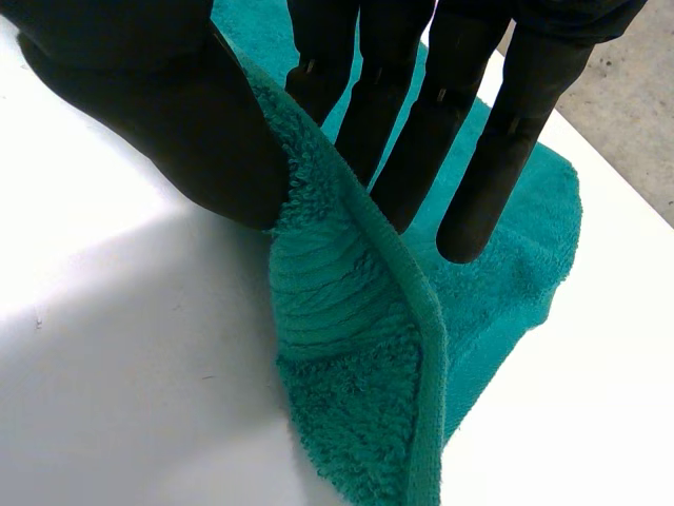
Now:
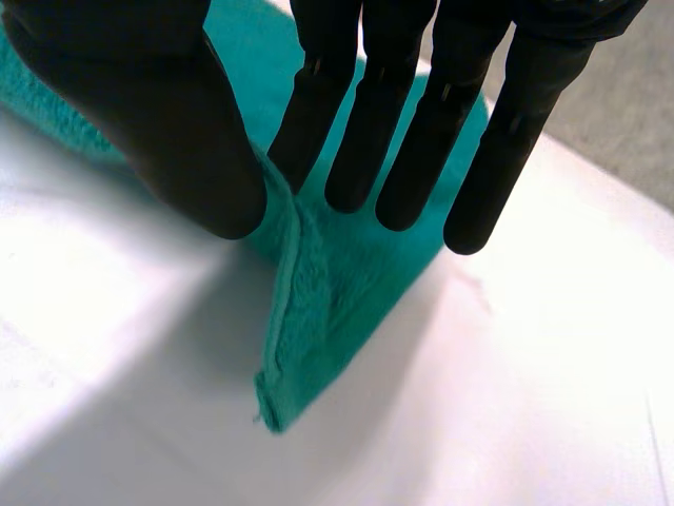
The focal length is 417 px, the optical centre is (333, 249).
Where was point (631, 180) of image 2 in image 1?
out of view
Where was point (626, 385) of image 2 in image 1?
out of view
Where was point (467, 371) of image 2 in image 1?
[631, 448]
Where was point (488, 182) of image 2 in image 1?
moved
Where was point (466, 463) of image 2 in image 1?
out of view
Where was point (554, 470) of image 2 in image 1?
out of view
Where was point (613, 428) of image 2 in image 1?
out of view
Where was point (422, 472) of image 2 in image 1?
out of view
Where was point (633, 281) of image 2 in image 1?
out of view
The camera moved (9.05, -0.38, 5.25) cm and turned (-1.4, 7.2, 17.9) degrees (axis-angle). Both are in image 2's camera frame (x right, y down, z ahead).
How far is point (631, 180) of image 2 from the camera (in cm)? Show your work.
Match in image 1: out of view, so can't triangulate
Depth by eye ≈ 51.2 cm
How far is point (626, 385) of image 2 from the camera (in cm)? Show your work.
Match in image 1: out of view, so can't triangulate
Depth by eye ≈ 21.6 cm
